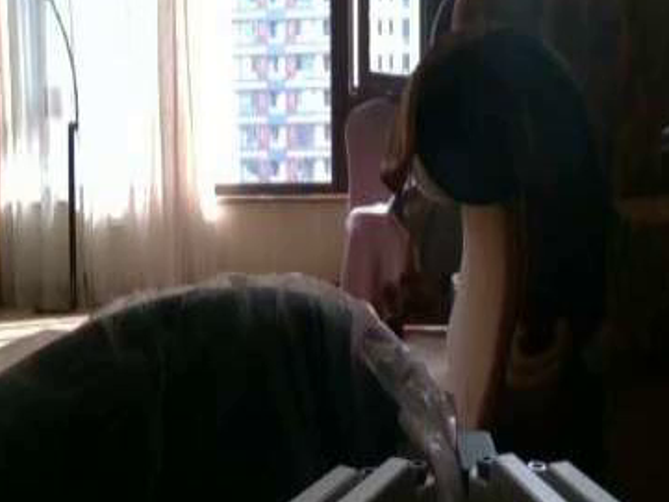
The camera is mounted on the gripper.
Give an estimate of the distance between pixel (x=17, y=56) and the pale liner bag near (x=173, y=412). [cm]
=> Approximately 402.2 centimeters.
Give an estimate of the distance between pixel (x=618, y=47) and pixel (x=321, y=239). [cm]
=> Approximately 232.4 centimeters.
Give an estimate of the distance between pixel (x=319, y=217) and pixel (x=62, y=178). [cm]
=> Approximately 151.0 centimeters.
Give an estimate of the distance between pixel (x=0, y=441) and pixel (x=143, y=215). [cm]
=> Approximately 353.9 centimeters.
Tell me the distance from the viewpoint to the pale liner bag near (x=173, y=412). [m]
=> Roughly 0.243 meters.
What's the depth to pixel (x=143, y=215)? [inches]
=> Maybe 142.6 inches.
